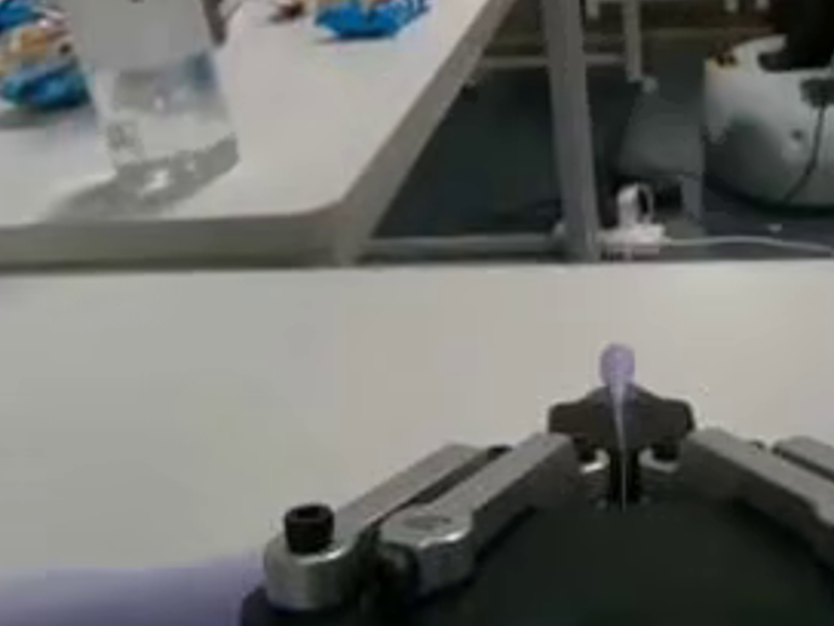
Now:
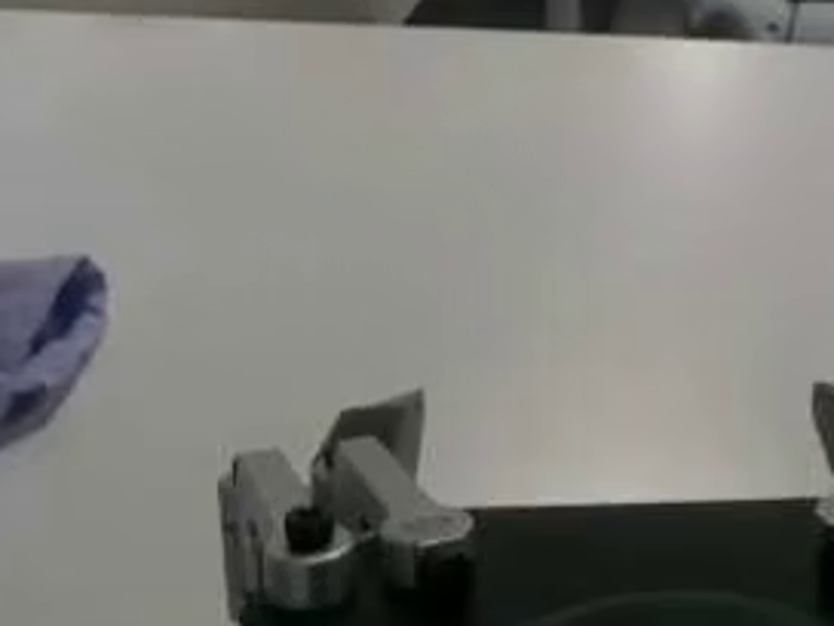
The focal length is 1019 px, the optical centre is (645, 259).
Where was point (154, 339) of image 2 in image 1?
out of view
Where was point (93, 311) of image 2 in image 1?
out of view
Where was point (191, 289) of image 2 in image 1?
out of view
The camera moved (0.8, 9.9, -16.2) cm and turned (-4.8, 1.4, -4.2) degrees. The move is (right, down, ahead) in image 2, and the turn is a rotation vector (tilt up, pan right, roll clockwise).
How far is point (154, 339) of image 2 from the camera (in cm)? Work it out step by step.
Same point in image 1: out of view, so can't triangulate
Depth: about 37.5 cm
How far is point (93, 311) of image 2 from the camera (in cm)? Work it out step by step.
Same point in image 1: out of view, so can't triangulate
Depth: about 38.4 cm
